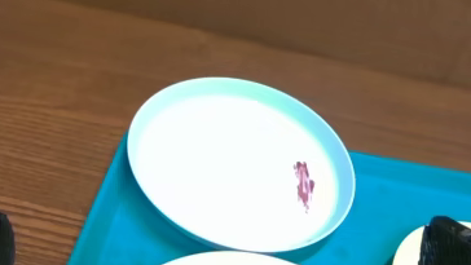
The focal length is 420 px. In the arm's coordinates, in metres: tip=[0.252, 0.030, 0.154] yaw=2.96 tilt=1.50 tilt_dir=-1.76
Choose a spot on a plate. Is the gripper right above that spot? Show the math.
Plate: at (243, 171)
Where the gripper would land: below the image
Error right in the image ≈ 0.054 m
Error up in the image ≈ 0.205 m
Image right, in the arm's axes = (cos(yaw), sin(yaw)) = (cos(2.96), sin(2.96)) = (-0.984, 0.181)
Image up, in the arm's axes = (-sin(yaw), cos(yaw)) = (-0.181, -0.984)
Move = error right × image right + error up × image up = 0.054 × (-0.984, 0.181) + 0.205 × (-0.181, -0.984) = (-0.090, -0.192) m
Target = tip + move = (0.252, 0.030) + (-0.090, -0.192) = (0.162, -0.162) m
Length of the move = √((-0.090)² + (-0.192)²) = 0.212 m
Lined up (within 0.02 m)? 0.212 ≥ 0.02, so no
